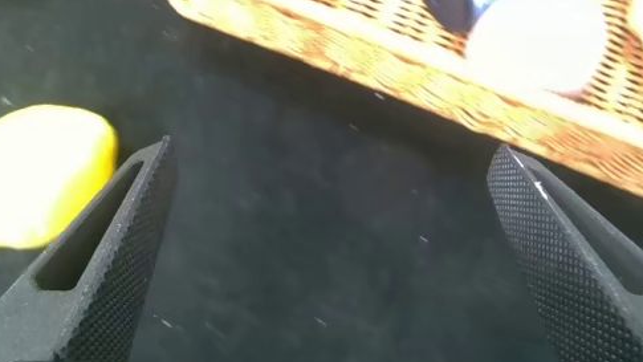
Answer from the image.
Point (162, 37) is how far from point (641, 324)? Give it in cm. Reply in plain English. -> 27.5 centimeters or so.
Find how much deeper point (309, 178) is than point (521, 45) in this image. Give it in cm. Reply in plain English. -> 4.0 centimeters, approximately.
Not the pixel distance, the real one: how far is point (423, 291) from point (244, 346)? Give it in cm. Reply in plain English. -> About 10.8 centimeters, straight-line.
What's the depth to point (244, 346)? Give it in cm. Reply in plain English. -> It's 24.6 centimeters away.
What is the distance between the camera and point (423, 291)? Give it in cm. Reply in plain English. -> It's 25.1 centimeters away.
